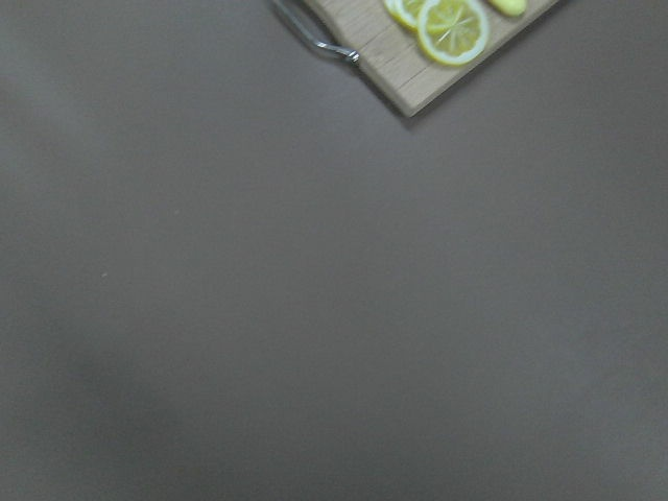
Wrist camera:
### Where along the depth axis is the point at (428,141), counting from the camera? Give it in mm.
About 387 mm

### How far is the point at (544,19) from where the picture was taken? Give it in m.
About 0.411 m

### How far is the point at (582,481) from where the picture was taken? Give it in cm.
About 34.8 cm

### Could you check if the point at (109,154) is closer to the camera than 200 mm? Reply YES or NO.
NO

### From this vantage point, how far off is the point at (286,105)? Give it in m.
About 0.387 m

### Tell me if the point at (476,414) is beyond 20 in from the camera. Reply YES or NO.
NO

